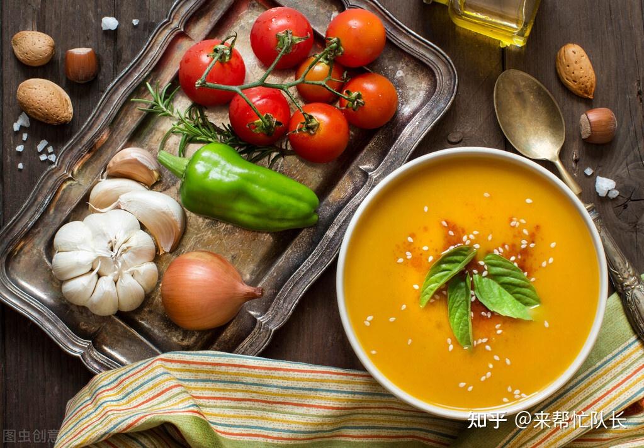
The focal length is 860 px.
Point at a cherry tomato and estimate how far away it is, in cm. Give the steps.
Pixel: (214, 76)
Endpoints: (179, 67), (243, 80)
Size in the image = sqrt((243 - 179)^2 + (80 - 67)^2) = 65 px
True size ≈ 3.8 cm
Distance from the camera = focal length * true size / size in the image = 860 * 3.8 / 65 = 50.3 cm
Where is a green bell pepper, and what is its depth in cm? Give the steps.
Pixel: (241, 190)
Endpoints: (158, 160), (316, 218)
Size in the image = sqrt((316 - 158)^2 + (218 - 160)^2) = 168 px
True size ≈ 9.9 cm
Distance from the camera = focal length * true size / size in the image = 860 * 9.9 / 168 = 50.7 cm
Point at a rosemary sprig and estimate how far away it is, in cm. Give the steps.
Pixel: (203, 128)
Endpoints: (136, 98), (279, 160)
Size in the image = sqrt((279 - 136)^2 + (160 - 98)^2) = 156 px
True size ≈ 9.3 cm
Distance from the camera = focal length * true size / size in the image = 860 * 9.3 / 156 = 51.3 cm
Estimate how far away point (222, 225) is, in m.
0.521
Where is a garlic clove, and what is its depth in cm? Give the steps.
Pixel: (157, 216)
Endpoints: (130, 192), (180, 238)
Size in the image = sqrt((180 - 130)^2 + (238 - 192)^2) = 68 px
True size ≈ 4.0 cm
Distance from the camera = focal length * true size / size in the image = 860 * 4.0 / 68 = 50.6 cm
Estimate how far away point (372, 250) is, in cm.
47.3
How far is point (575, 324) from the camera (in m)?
0.472
